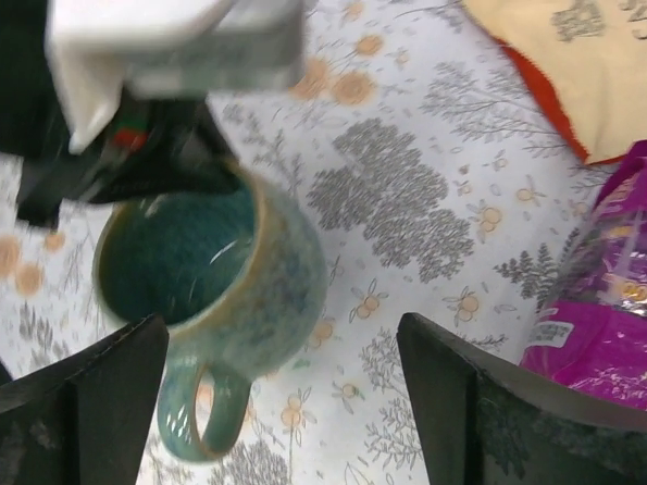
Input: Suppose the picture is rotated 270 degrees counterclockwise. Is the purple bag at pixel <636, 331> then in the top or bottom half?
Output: bottom
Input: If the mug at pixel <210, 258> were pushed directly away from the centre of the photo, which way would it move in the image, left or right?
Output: left
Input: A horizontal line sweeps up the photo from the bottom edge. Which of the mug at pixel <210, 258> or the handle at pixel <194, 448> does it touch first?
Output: the handle
